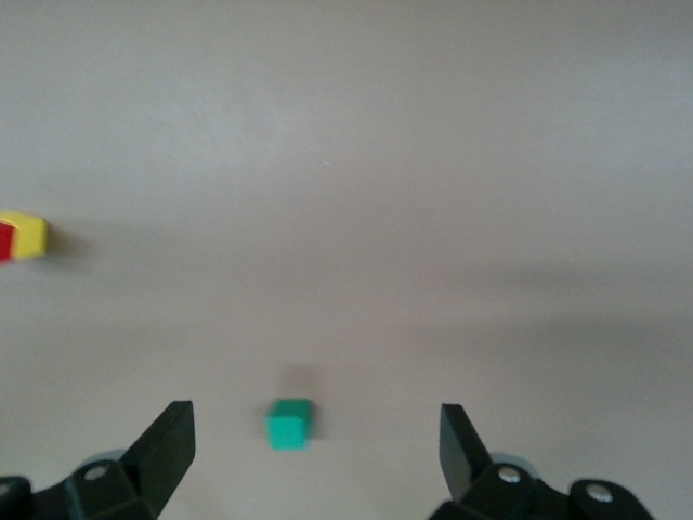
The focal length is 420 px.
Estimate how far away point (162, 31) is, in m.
0.516
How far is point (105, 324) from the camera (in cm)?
60.6
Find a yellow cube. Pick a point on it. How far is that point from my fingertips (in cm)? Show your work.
Where the fingertips would meet: pixel (321, 414), depth ≈ 16.4 cm
Yellow cube: pixel (34, 235), depth ≈ 56.6 cm
Ahead = object depth - fingertip depth = 56.6 - 16.4 = 40.2 cm
Right of the fingertips ≈ -41.9 cm
Down from the fingertips ≈ -9.5 cm
Total distance = sqrt(ahead^2 + right^2 + down^2) = sqrt(40.2^2 + (-41.9)^2 + (-9.5)^2) = 58.8 cm
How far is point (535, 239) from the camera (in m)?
0.526
